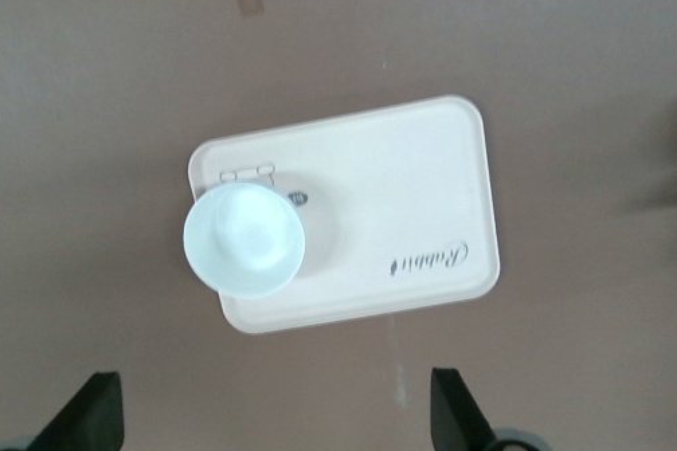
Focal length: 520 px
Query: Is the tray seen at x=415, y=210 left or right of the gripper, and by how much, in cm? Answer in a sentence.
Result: The lateral move that lines the hand up with the tray seen at x=415, y=210 is 12 centimeters right.
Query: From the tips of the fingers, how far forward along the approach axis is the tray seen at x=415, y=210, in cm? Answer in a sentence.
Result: The fingertips would draw level with the tray seen at x=415, y=210 after a forward move of 39 centimeters.
